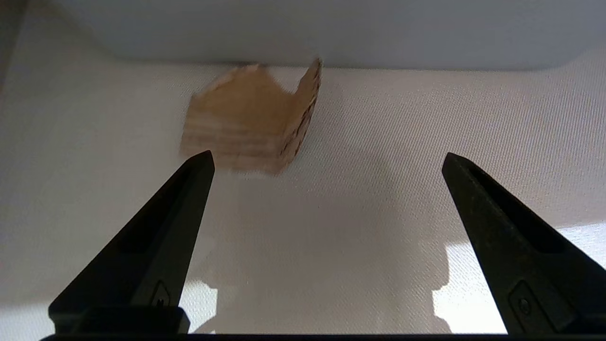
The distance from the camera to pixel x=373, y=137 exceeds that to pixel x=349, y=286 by 0.037 metres.
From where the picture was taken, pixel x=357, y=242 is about 0.191 metres away.
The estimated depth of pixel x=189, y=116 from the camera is 0.216 metres.
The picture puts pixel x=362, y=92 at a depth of 0.233 metres.
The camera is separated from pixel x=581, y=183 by 0.206 metres.
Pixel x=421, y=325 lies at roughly 0.175 metres from the camera.
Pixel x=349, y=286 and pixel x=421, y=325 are 0.046 metres apart.
